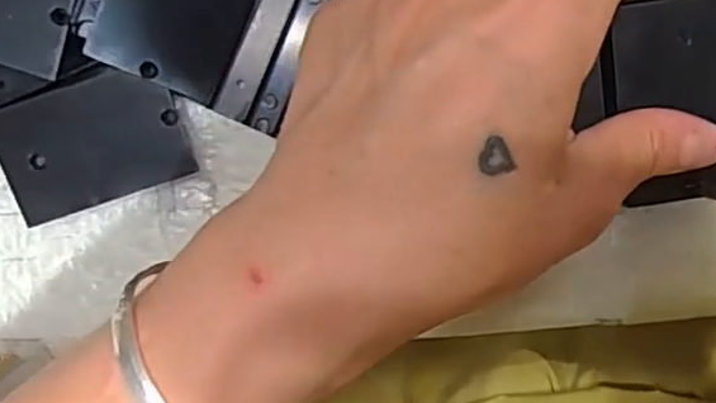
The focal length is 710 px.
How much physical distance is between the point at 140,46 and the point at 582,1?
0.13m

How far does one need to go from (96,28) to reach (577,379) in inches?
9.10

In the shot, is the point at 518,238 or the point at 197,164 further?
the point at 197,164

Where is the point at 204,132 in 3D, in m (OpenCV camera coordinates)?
(-0.046, -0.021, 0.227)

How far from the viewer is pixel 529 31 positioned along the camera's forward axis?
147mm

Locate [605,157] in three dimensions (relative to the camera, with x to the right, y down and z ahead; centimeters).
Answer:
(6.1, -1.1, 16.9)

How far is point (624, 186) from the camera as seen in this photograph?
0.17m

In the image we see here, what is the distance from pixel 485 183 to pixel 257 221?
0.160 feet

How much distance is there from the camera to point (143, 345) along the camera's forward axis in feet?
0.51

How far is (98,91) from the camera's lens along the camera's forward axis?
0.22 m

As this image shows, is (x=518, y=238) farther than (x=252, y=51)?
No

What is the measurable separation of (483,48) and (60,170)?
144 millimetres

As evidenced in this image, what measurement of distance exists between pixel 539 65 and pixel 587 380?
0.20m

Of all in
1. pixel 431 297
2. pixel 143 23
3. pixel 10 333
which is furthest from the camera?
pixel 10 333

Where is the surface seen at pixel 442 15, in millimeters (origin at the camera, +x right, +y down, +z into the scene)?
(19, -40, 153)

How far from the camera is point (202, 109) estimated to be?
0.746 ft

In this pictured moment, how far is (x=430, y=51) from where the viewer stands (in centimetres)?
15.1

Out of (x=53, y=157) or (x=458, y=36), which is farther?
(x=53, y=157)

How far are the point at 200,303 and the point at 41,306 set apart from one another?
0.11 m

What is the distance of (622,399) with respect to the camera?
26.6 centimetres

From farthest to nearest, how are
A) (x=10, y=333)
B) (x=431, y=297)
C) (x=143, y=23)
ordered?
1. (x=10, y=333)
2. (x=143, y=23)
3. (x=431, y=297)

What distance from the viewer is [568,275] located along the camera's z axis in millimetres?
234

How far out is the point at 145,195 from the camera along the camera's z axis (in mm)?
231
